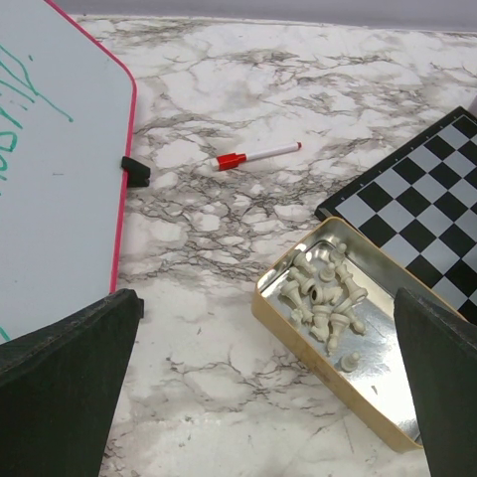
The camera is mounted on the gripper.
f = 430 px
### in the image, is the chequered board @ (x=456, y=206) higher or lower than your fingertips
In the image, the chequered board @ (x=456, y=206) appears higher than the fingertips.

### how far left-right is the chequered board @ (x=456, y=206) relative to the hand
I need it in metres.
0.203 metres right, more or less.

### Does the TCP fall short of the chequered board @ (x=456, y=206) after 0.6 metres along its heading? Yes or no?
no

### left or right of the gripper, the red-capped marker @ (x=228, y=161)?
Going by the photo, left.

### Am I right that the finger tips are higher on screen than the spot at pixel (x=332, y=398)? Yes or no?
Yes.

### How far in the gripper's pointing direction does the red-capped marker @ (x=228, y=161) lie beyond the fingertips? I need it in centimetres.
About 29.6 centimetres, forward only.

